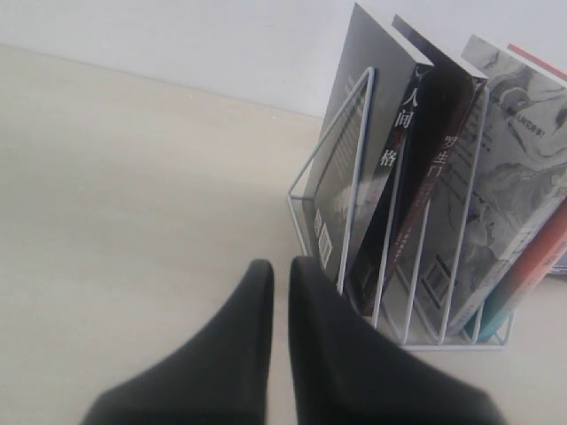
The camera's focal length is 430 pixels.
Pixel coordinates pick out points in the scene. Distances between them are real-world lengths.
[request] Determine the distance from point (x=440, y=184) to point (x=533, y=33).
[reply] Point (x=440, y=184) and point (x=533, y=33) sit about 36.2 cm from each other.
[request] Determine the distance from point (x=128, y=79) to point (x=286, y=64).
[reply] Point (x=128, y=79) and point (x=286, y=64) sit about 23.4 cm from each other.
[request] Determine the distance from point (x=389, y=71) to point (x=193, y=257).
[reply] Point (x=389, y=71) and point (x=193, y=257) sit about 22.0 cm from each other.
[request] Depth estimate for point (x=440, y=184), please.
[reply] The camera is separated from point (x=440, y=184) by 38.6 cm.
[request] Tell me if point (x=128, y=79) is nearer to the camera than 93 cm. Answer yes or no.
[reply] yes
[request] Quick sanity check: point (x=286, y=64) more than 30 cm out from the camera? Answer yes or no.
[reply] yes
